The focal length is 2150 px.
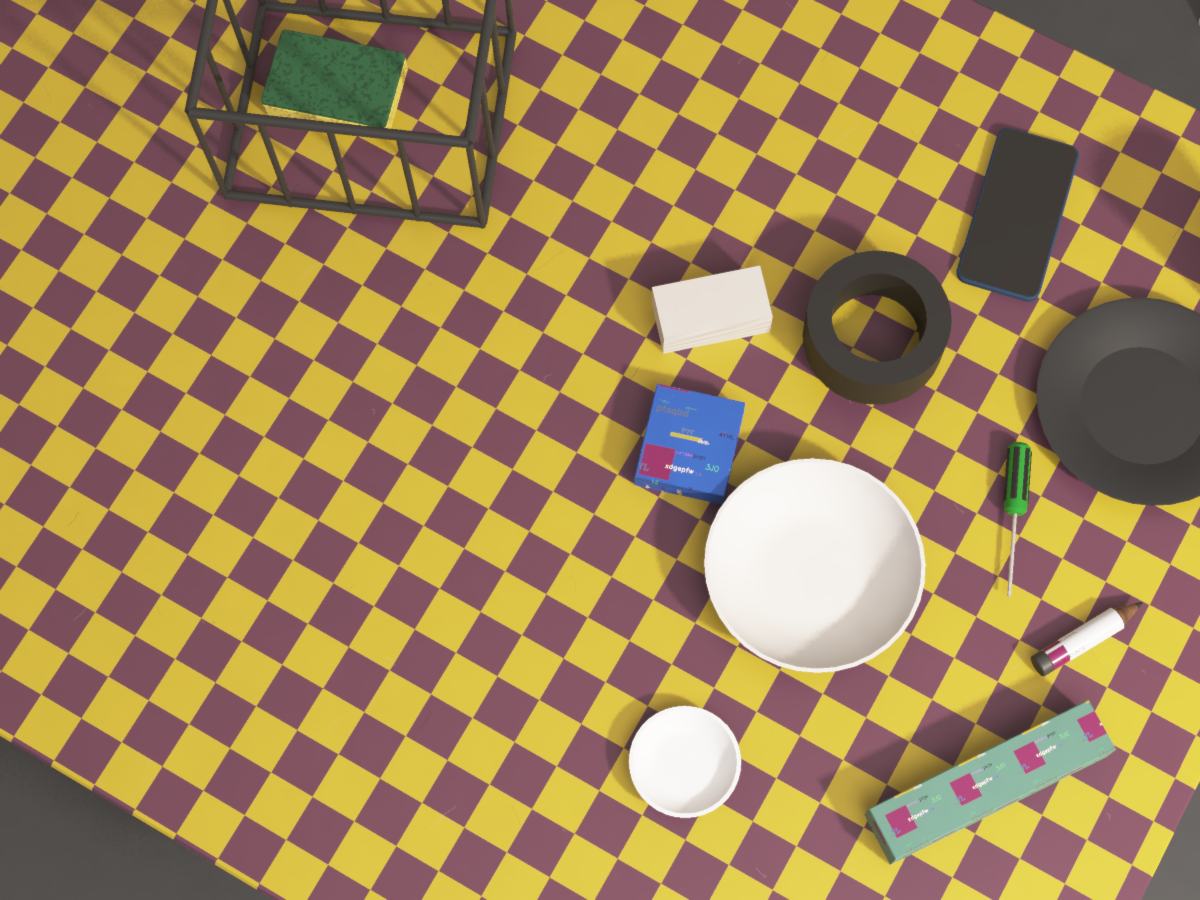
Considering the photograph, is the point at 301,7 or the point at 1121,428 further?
the point at 301,7

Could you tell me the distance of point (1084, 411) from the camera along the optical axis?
1.738 meters

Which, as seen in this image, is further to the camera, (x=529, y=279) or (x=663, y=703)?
(x=529, y=279)

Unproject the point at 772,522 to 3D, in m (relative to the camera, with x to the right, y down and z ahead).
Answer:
(0.138, 0.058, 1.712)

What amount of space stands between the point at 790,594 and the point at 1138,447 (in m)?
0.308

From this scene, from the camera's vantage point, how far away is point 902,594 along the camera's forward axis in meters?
1.678

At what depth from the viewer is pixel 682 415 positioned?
5.640ft

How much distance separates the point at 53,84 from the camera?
1845mm

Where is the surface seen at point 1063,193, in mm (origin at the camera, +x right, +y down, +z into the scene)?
(387, -214, 1791)

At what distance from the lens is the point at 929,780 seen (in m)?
1.619

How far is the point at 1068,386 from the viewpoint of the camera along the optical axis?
173.9cm

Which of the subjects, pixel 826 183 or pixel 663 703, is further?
pixel 826 183

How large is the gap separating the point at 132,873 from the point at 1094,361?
1344mm

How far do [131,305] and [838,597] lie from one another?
24.82 inches

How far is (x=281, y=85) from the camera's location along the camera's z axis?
1812mm

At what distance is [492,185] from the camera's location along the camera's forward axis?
1.802 metres

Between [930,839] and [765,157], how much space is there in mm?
588
